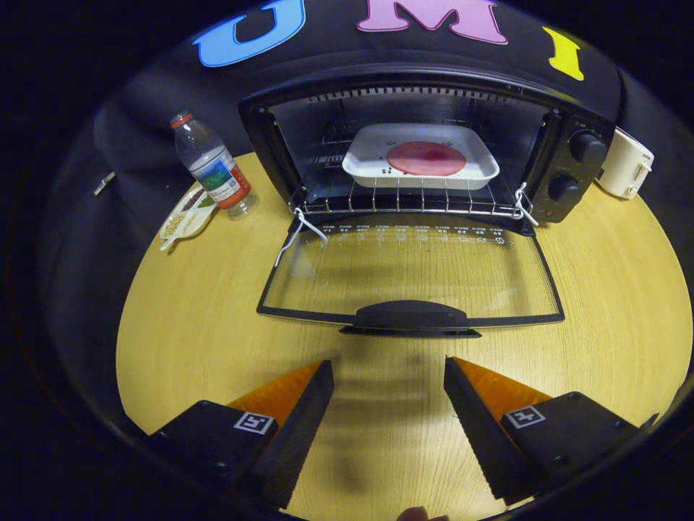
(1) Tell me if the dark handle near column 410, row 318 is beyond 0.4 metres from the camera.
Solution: No
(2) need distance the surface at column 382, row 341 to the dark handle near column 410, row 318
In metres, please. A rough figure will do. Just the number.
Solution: 0.04
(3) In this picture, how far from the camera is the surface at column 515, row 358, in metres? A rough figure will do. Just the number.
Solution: 0.15
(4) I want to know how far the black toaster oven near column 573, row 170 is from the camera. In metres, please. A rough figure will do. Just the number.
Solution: 0.12
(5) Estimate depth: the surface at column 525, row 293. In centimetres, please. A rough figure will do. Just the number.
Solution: 18
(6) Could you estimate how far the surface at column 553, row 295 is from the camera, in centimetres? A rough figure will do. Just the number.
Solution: 17
